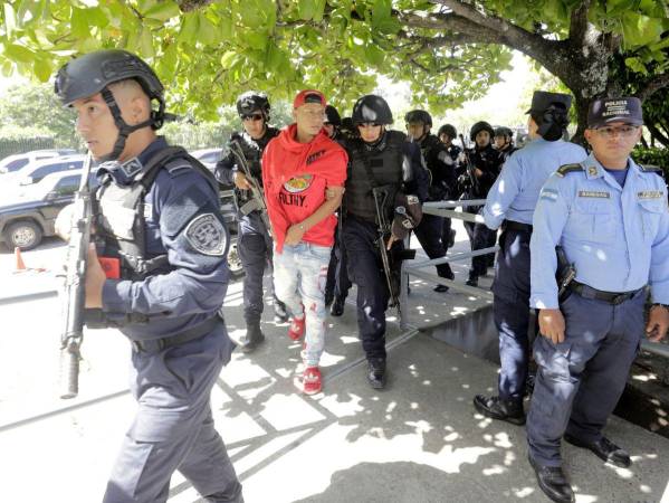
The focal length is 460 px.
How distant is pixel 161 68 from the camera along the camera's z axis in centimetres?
284

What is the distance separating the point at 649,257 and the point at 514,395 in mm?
1170

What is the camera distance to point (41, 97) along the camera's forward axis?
42.5m

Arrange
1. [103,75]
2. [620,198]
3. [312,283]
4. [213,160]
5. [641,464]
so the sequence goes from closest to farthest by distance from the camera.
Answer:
[103,75]
[620,198]
[641,464]
[312,283]
[213,160]

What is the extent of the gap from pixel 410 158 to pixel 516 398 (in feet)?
5.97

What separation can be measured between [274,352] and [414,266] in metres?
1.46

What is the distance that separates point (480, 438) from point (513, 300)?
0.87m

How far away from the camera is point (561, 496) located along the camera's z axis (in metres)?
2.30

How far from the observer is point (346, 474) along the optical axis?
2.53 metres

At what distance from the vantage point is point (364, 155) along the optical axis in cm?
344

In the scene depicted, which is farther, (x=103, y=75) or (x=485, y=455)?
(x=485, y=455)

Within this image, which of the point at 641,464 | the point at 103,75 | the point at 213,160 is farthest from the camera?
the point at 213,160

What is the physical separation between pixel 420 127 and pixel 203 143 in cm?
2996

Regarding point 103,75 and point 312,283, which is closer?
point 103,75

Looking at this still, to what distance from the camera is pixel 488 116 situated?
5271 cm

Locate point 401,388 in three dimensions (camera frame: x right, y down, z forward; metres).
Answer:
(0.49, 1.00, 3.38)

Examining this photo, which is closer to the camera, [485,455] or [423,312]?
[485,455]

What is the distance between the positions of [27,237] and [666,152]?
11.6 meters

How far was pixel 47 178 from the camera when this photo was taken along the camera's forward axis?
9821 mm

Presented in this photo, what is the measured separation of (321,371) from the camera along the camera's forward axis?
144 inches

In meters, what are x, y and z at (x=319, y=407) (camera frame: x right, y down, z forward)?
(-0.10, 1.07, 3.18)

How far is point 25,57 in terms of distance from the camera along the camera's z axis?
1.82m

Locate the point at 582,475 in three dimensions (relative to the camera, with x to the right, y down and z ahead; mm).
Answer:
(1331, 1202, 2484)
